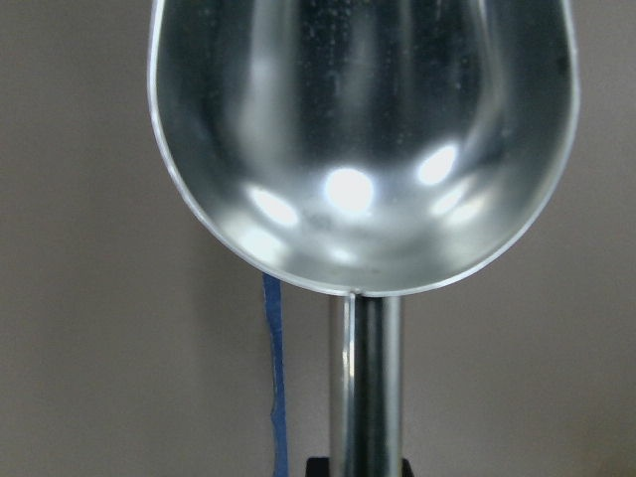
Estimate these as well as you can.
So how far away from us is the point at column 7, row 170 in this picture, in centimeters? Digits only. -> 24.2
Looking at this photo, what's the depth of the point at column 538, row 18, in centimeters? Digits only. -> 12.4
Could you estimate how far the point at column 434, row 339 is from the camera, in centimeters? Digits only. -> 28.2
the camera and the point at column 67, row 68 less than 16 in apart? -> Yep
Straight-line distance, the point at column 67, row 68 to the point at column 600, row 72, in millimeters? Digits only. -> 292
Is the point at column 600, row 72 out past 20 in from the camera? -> Nope
